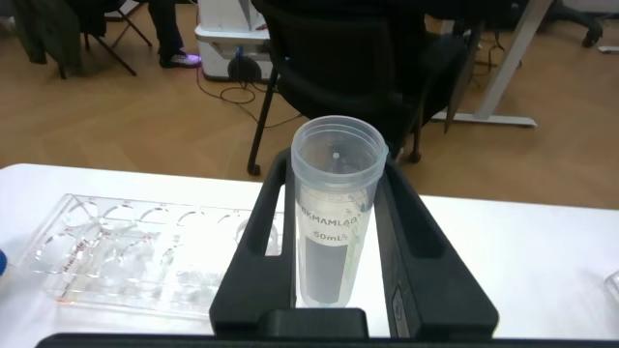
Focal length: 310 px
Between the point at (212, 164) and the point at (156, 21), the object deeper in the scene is the point at (156, 21).
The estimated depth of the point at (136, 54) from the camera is 2.2 meters.
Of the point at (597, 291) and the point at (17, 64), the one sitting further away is the point at (17, 64).
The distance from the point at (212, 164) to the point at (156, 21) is 1.1 meters.
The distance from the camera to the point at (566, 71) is 2.1 meters.
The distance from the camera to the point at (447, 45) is 0.8 meters.
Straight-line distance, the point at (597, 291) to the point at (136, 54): 2.6 meters.
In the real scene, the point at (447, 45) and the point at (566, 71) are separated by 1.9 meters, point to point.
